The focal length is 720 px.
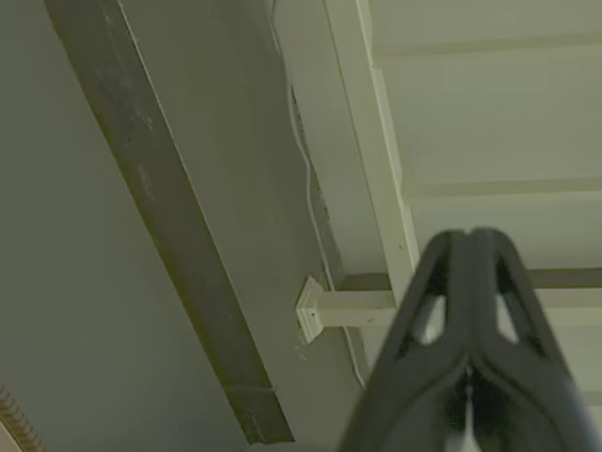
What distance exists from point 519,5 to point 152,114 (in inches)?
20.18

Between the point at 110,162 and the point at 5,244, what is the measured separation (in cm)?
15.6

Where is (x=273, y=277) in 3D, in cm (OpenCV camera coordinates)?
(-3.4, 6.7, 95.0)

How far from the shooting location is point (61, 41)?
0.706m

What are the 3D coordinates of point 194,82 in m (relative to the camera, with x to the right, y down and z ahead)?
(-0.110, -0.152, 0.785)

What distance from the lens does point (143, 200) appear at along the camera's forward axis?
0.803m

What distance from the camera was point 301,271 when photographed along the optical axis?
103.4 centimetres

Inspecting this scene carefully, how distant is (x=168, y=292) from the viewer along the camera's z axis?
0.861 m

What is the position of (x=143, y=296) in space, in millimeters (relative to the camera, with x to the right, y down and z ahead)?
(-165, 76, 813)

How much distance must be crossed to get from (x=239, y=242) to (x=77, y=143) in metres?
0.219

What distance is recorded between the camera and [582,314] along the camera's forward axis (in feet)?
2.968

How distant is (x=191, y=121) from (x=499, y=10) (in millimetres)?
453

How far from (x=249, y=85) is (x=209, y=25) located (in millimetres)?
111

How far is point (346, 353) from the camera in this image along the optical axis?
1211mm

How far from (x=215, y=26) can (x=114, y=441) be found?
45.4 centimetres

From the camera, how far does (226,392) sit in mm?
967

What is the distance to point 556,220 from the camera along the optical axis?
40.84 inches

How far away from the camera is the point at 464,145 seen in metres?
1.084
